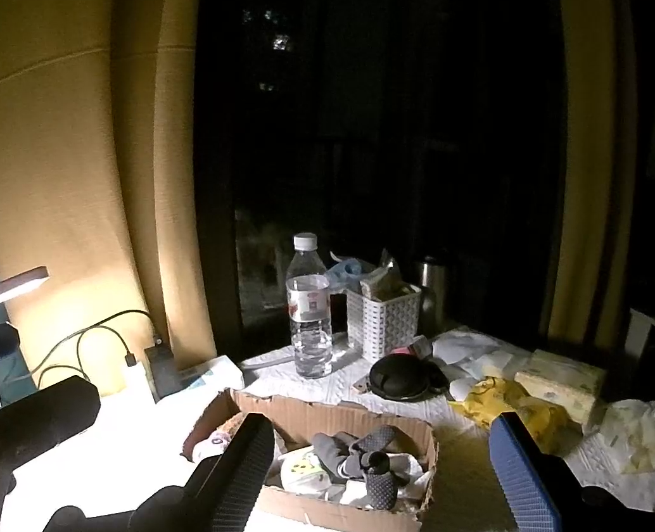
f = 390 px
1. Could you estimate how far the spot at pixel x=296, y=204 is from the camera in millimeters? A rough figure will do. Answer in JSON.
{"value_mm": 708}
2. Please tell me the depth of the spot at pixel x=374, y=425 as seen from the camera. In millimeters, please. A rough figure will do. Answer in JSON.
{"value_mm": 413}
3. So how far away from us is the spot at pixel x=325, y=504 in this picture in millimeters? A rough figure will do. Answer in JSON.
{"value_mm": 302}
4. How far from the camera would you say the spot at pixel x=617, y=209 is in millimeters? A rough figure will do. Answer in JSON.
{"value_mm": 739}
5. If you measured straight from the spot at pixel x=325, y=504 to the spot at pixel x=624, y=328 with a ruler, what would you get in millimeters? A rough figure will do. Answer in JSON.
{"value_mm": 1091}
6. Next, the distance between the spot at pixel x=652, y=426 and the spot at pixel x=374, y=425. In millimeters, please. A rough figure will do. Answer in JSON.
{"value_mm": 372}
7. Tell me how far into the scene the spot at pixel x=296, y=216 sits, measured from the camera. In millimeters, please. A rough figure will do. Answer in JSON.
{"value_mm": 716}
8. For the spot at pixel x=624, y=328 and the spot at pixel x=652, y=426, how much farther from the camera is the first in millimeters? A rough figure will do. Answer in JSON.
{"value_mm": 580}
